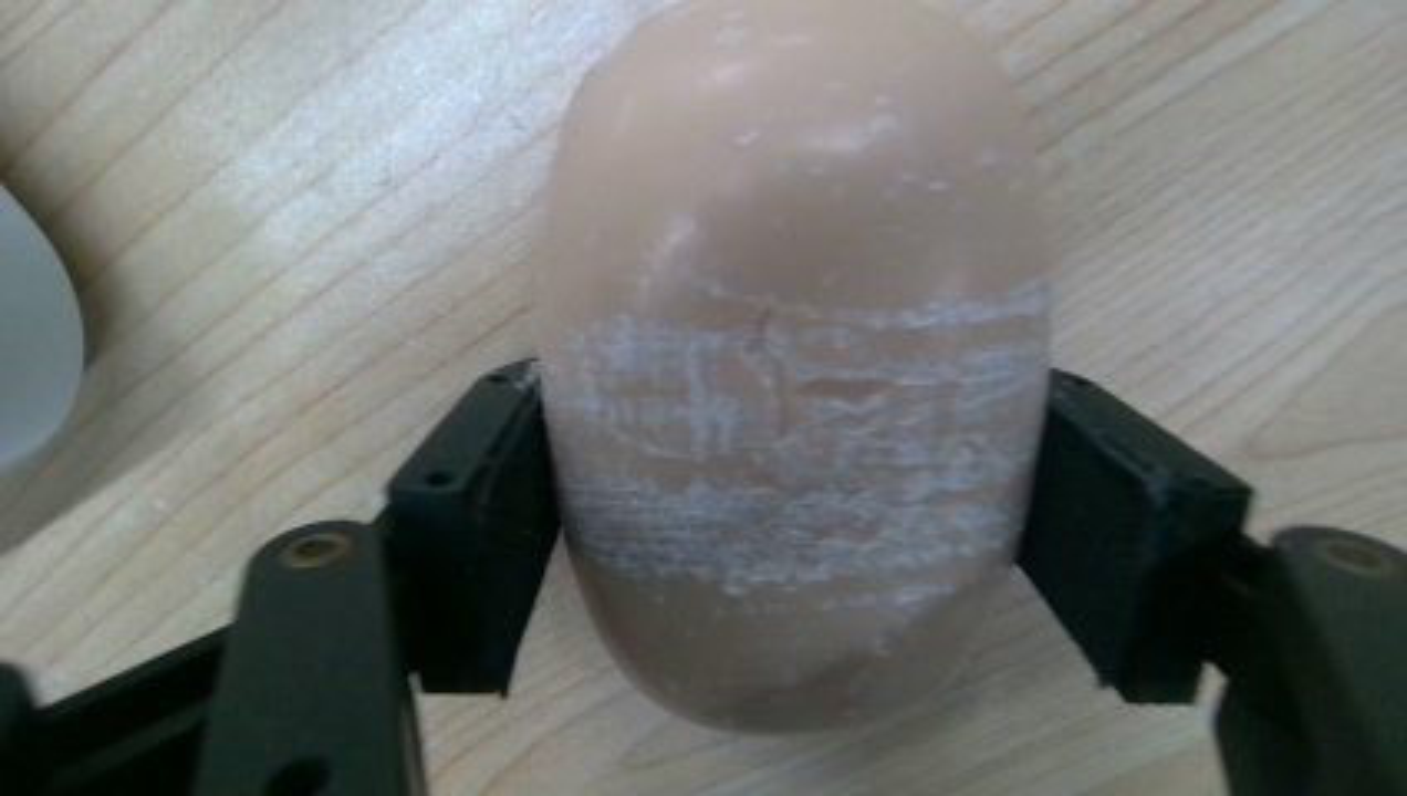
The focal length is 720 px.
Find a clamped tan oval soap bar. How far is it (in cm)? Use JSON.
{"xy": [794, 336], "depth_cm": 6.9}
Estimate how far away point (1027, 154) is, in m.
0.074
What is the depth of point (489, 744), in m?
0.121
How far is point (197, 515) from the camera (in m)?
0.109
